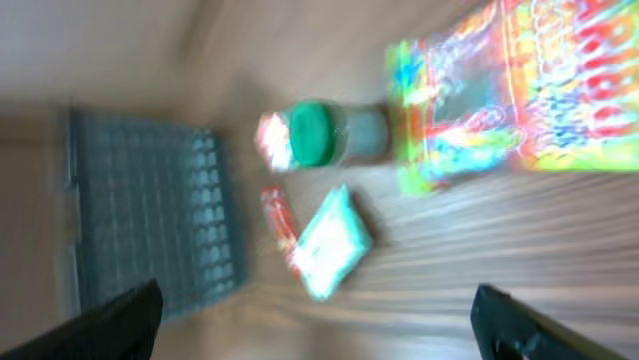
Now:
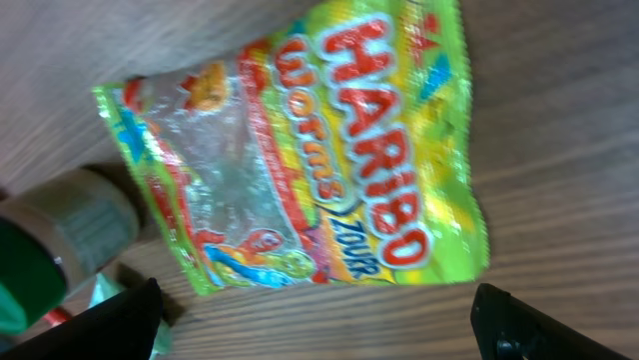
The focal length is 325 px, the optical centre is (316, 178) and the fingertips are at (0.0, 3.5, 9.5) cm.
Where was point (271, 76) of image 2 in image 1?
out of view
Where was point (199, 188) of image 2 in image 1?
[447, 94]
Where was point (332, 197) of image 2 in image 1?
[554, 70]
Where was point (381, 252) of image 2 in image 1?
[593, 117]
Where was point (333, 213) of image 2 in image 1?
[552, 84]
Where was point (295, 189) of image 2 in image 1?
[524, 71]
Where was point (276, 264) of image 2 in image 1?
[491, 141]
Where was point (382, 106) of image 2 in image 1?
out of view
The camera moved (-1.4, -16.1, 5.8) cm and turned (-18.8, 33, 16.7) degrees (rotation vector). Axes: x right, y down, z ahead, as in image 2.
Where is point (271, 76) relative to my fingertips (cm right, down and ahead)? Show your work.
In image 1: out of view, so can't triangulate
Estimated depth ≈ 12.4 cm
Right of the camera = (x − centre x) × depth ÷ focal length = (271 − 316) × 12.4 ÷ 325 = -1.7 cm
Down from the camera = (y − centre y) × depth ÷ focal length = (76 − 178) × 12.4 ÷ 325 = -3.9 cm
Offset = (right, down, depth) − fingertips = (-1.7, -3.9, 12.4) − (0.0, 3.5, 9.5) = (-1.7, -7.4, 2.9) cm
Is that point where the fingertips would close? no
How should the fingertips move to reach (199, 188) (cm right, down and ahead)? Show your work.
In image 1: (447, 94)
Lens distortion: small
With the camera's turn undone = (447, 94) rotated by (18.8, -33, -16.7) degrees = (208, -42)
Parallax in y = -42 − 188 = -230 px
Pixels from centre = -42 − 178 = -220 px
Depth = (focal length × move down − pixels from centre × move ahead) ÷ parallax = (325 × (-16.1) − (-220) × 5.8) ÷ (-230) = (-5232.5 − (-1276)) ÷ (-230) = -3956.5 ÷ (-230) = 17.2 cm
Right of the camera = (x − centre x) × depth ÷ focal length = (199 − 316) × 17.2 ÷ 325 = -6.2 cm
Down from the camera = (y − centre y) × depth ÷ focal length = (188 − 178) × 17.2 ÷ 325 = 0.5 cm
Offset = (right, down, depth) − fingertips = (-6.2, 0.5, 17.2) − (0.0, 3.5, 9.5) = (-6.2, -3.0, 7.7) cm
Is that point where the fingertips would close? no
